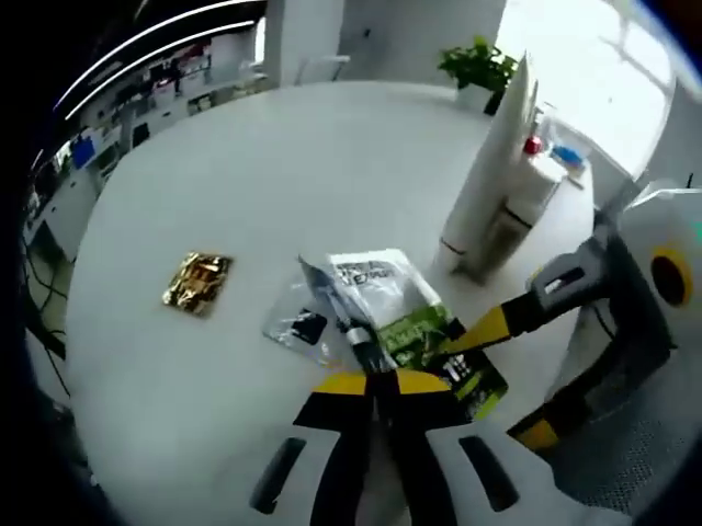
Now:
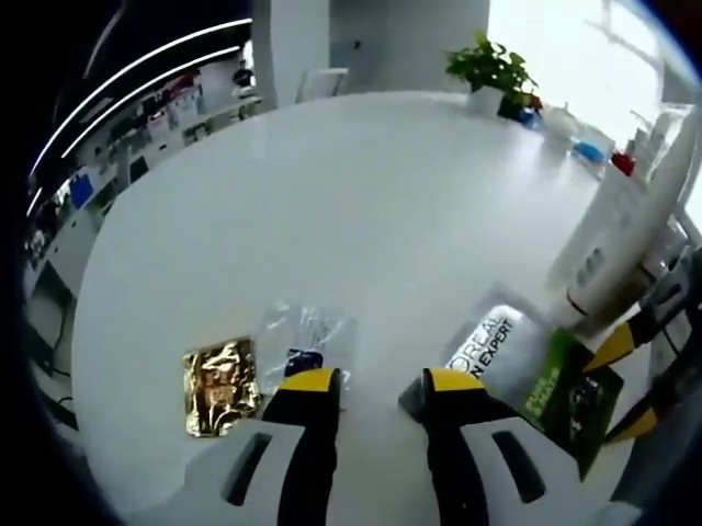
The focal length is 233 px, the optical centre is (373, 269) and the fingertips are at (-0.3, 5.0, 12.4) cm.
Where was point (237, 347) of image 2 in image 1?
[220, 260]
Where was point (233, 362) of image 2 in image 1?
[216, 269]
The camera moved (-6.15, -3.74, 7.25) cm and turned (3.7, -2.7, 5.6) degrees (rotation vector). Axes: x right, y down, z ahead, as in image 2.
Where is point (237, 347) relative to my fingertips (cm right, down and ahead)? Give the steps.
In image 1: (220, 260)
Lens distortion: too large to triangulate
Depth: about 13.0 cm
Right of the camera: about -9.1 cm
Down from the camera: about 5.2 cm
Offset = (right, down, depth) - fingertips = (-9.1, 5.2, 13.0) - (-0.3, 5.0, 12.4) = (-8.8, 0.2, 0.6) cm
Between the fingers? no
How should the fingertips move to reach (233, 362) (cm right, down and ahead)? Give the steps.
In image 1: (216, 269)
Lens distortion: too large to triangulate
Depth: about 12.3 cm
Right of the camera: about -9.1 cm
Down from the camera: about 6.1 cm
Offset = (right, down, depth) - fingertips = (-9.1, 6.1, 12.3) - (-0.3, 5.0, 12.4) = (-8.8, 1.1, -0.1) cm
Between the fingers? no
